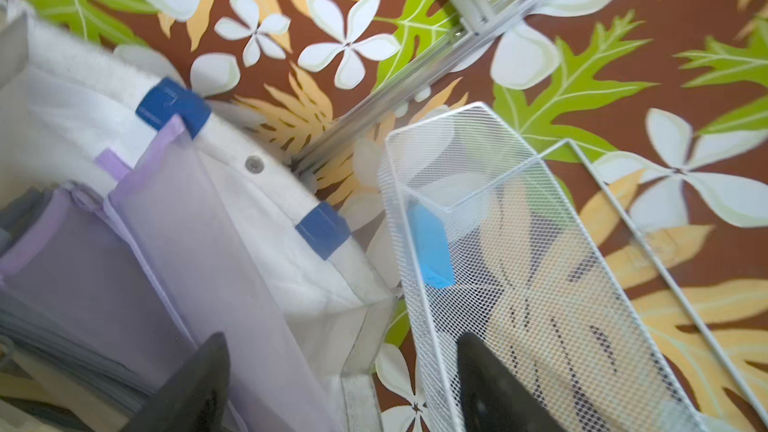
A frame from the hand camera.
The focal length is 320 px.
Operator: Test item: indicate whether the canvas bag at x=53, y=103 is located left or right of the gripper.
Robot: left
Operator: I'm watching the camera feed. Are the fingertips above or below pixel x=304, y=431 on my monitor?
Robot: above
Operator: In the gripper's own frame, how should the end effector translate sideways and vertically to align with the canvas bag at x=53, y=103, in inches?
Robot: 7.0 to the left; 1.4 up
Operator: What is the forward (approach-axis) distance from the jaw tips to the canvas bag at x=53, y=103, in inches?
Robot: 4.9
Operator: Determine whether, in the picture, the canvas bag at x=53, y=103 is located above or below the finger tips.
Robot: above
